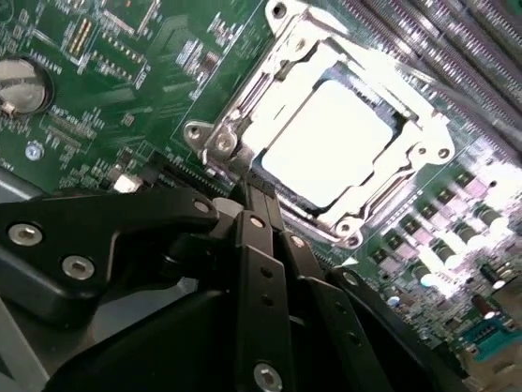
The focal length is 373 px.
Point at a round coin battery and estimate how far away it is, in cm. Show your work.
Location: (21, 84)
Edges: (22, 57), (22, 114)
Size in the image = 114 - 57 = 57 px
Actual size: about 2.1 cm
Depth = focal length * actual size / size in the image = 373 * 2.1 / 57 = 13.7 cm
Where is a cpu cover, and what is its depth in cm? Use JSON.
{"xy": [391, 89], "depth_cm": 14.6}
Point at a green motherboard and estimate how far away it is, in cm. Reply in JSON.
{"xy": [110, 84], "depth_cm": 14.7}
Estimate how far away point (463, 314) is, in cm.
20.9
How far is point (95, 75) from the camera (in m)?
0.145
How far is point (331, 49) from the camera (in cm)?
13.5
